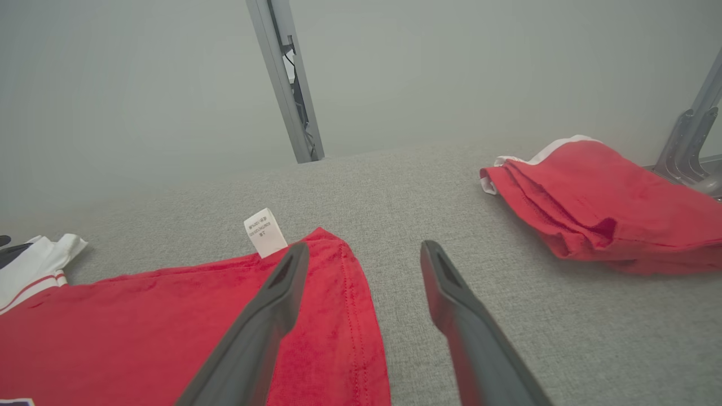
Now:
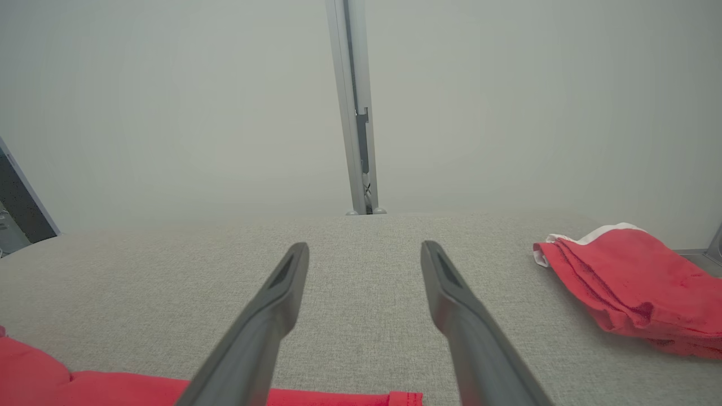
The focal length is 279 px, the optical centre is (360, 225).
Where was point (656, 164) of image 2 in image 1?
[608, 80]
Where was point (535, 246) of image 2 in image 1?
[481, 172]
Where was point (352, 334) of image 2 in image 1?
hidden
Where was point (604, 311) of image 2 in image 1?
[559, 235]
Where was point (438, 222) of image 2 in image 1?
[379, 161]
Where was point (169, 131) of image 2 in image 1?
[58, 92]
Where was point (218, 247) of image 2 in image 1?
[116, 223]
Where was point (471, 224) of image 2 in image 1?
[415, 158]
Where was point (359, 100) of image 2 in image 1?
[280, 26]
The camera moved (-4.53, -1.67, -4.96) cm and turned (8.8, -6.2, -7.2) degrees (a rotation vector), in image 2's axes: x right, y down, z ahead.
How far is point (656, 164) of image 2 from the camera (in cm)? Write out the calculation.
Match in image 1: (608, 80)
Lens distortion: too large to triangulate
Depth by eye ≈ 63.1 cm
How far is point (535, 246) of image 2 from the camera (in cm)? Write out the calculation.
Match in image 1: (481, 172)
Lens distortion: small
With the camera's turn undone = (481, 172) rotated by (-8.8, 6.2, 7.2) degrees = (520, 232)
Parallax in x = 520 − 535 = -15 px
Pixels from centre = 520 − 360 = 160 px
Depth = (focal length × move right − pixels from centre × move ahead) ÷ parallax = (279 × (-4.53) − 160 × (-4.96)) ÷ (-15) = (-1263.87 − (-793.6)) ÷ (-15) = -470.27 ÷ (-15) = 31.4 cm
